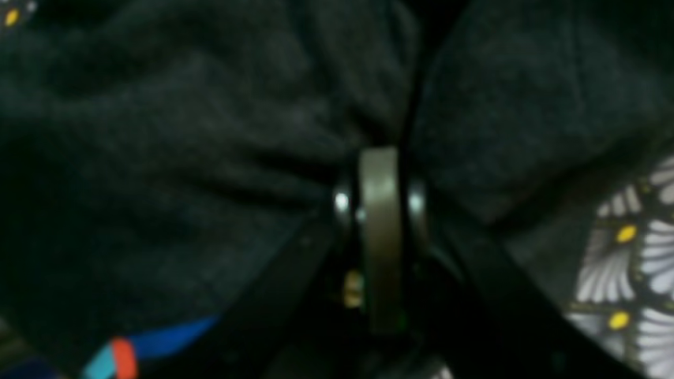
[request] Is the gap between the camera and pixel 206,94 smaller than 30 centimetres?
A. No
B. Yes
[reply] B.
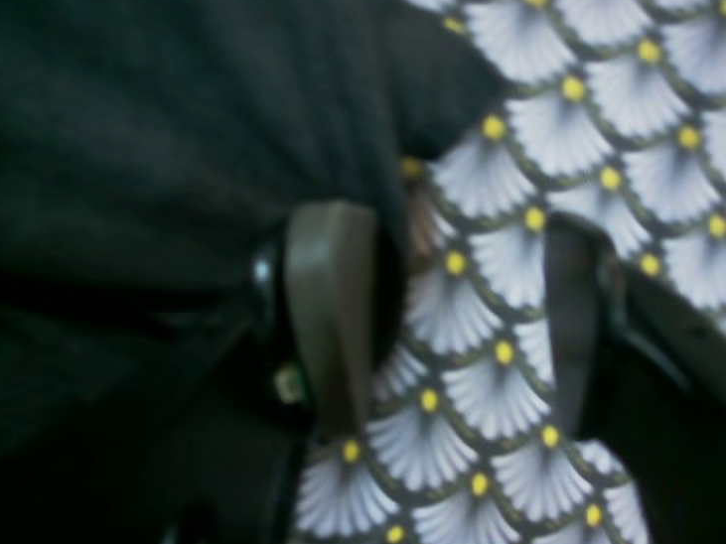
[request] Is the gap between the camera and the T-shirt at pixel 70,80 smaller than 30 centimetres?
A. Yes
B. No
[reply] A.
